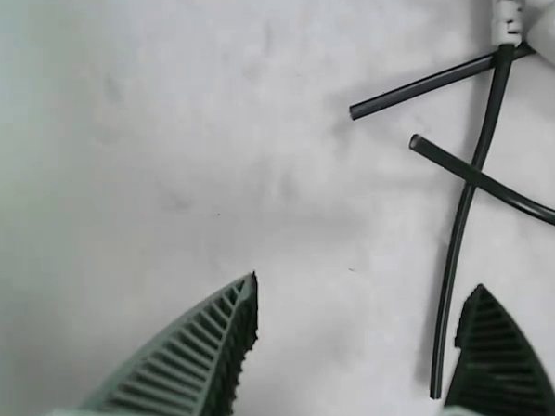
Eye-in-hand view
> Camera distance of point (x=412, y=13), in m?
Approximately 0.138 m.
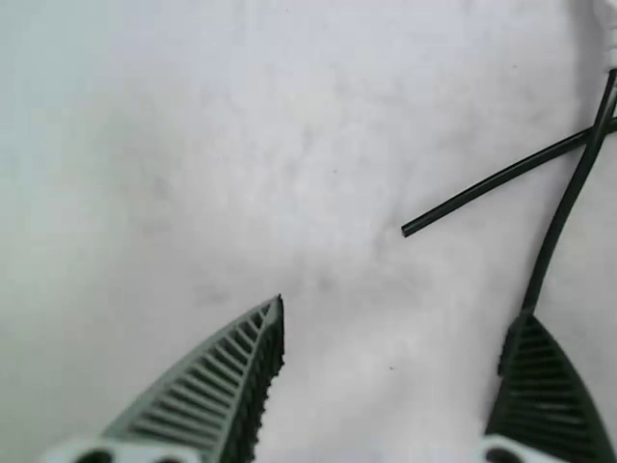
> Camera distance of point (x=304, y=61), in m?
Approximately 0.156 m.
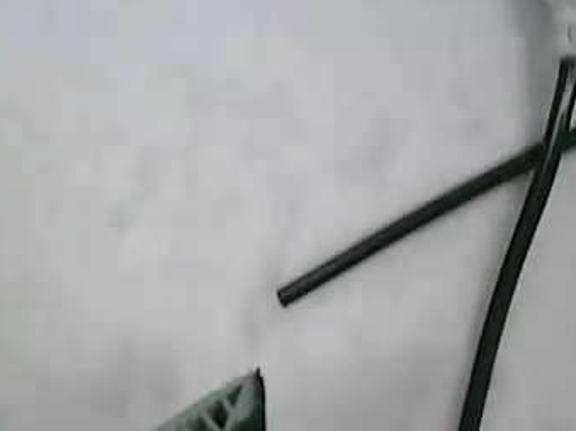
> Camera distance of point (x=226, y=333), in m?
Approximately 0.163 m.
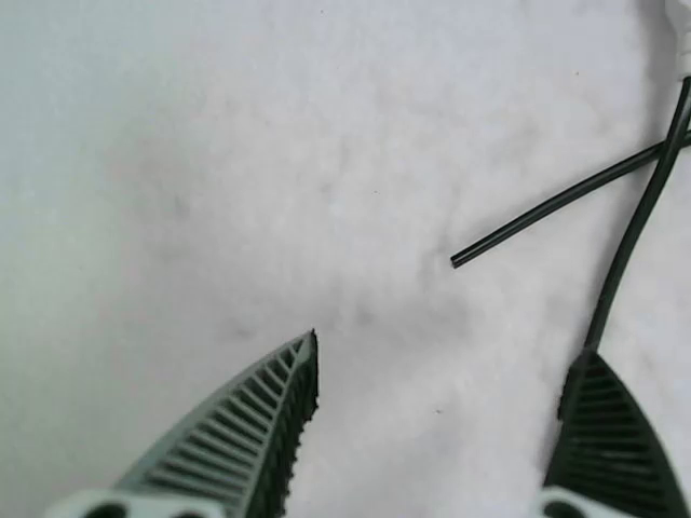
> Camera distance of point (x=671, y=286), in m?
Approximately 0.133 m.
